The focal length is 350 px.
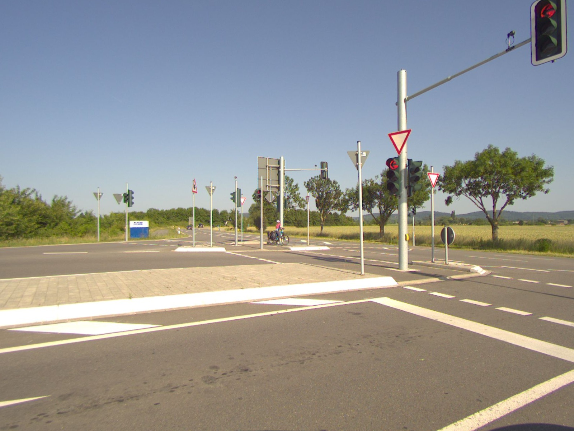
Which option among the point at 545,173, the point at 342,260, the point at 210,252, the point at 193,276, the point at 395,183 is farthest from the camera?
the point at 545,173

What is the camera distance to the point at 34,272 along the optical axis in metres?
8.49

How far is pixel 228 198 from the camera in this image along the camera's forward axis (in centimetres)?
2446

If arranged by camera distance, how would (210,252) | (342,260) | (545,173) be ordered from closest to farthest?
(342,260), (210,252), (545,173)

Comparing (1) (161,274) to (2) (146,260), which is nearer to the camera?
(1) (161,274)

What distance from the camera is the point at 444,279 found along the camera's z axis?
9.16 m

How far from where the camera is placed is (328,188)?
59809 millimetres

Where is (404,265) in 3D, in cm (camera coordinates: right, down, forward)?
(371, 152, 1129)

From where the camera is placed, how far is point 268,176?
2520 cm

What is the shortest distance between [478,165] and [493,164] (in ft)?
3.66

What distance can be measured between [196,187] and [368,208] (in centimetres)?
3558

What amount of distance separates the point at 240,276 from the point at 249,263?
2.66 m

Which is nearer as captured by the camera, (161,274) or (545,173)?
(161,274)

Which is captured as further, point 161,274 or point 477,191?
point 477,191

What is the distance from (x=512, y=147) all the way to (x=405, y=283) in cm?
3066

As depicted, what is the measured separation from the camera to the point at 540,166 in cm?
3331

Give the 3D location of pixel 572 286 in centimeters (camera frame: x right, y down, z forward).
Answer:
(659, 159, 843)

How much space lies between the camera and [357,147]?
904 cm

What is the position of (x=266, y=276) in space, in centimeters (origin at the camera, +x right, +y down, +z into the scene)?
(-46, 131, 786)

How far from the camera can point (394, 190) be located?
11.2 metres

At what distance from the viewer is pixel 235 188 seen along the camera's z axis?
22.5 meters

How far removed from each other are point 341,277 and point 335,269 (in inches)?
53.7

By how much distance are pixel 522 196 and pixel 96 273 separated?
39.0 metres
